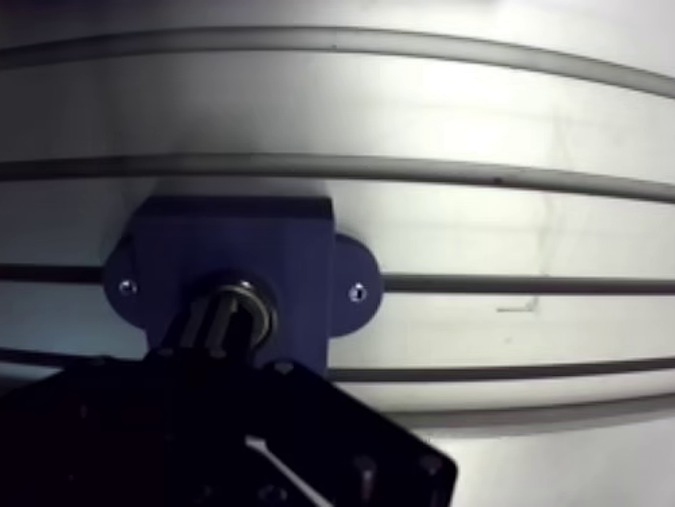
Determine whether the spot at pixel <577, 212> is positioned at a distance of less than 0.1 m from the camera. Return a boolean. -> False
What's the 3D distance the spot at pixel <577, 212> to the spot at pixel <252, 92>? Tell me briefly. -> Approximately 0.147 m.
Tell me the distance from the camera to the spot at pixel <553, 271>. Tell me briefly. -> 0.224 m from the camera.
Depth reading at the spot at pixel <252, 92>? Answer in a sentence. -> I'd estimate 0.186 m.
